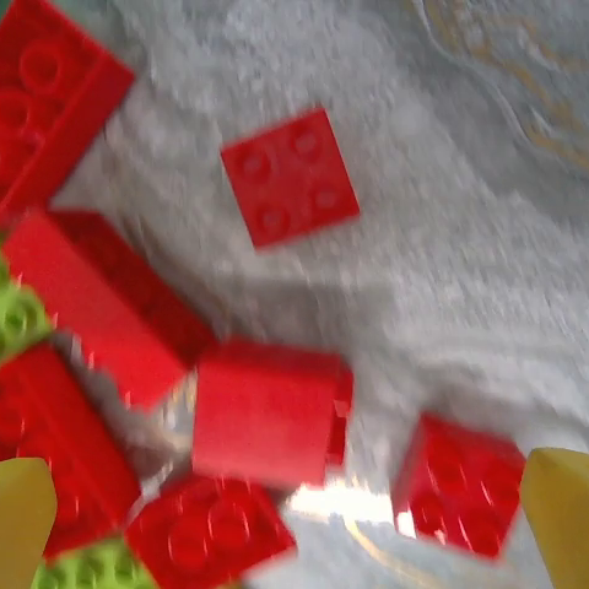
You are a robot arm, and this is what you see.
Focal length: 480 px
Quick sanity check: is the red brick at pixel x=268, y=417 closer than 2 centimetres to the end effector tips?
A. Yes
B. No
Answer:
B.
